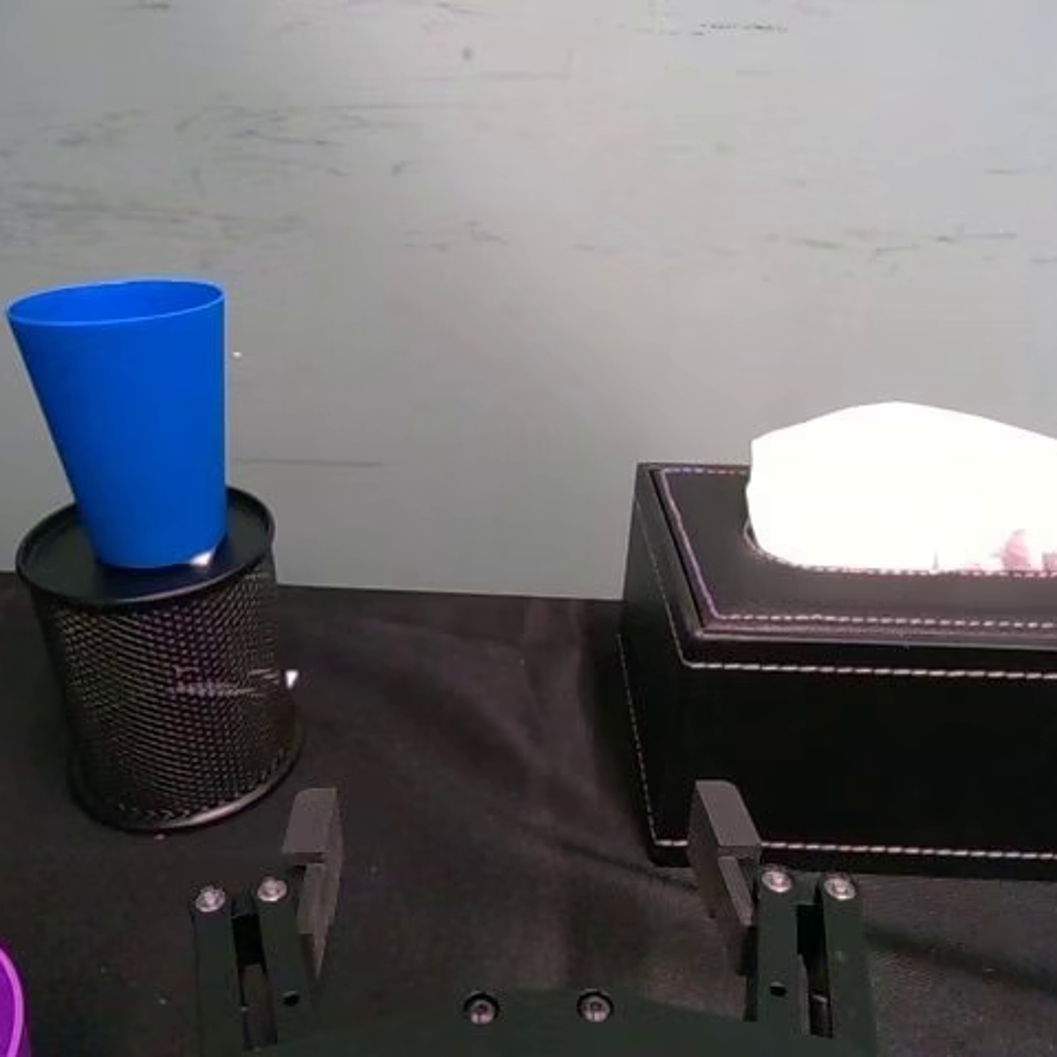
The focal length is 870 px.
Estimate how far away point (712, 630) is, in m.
0.250
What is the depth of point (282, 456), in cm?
71.1
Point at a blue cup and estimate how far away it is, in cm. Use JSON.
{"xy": [124, 357], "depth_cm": 23.8}
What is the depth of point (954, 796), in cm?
27.2
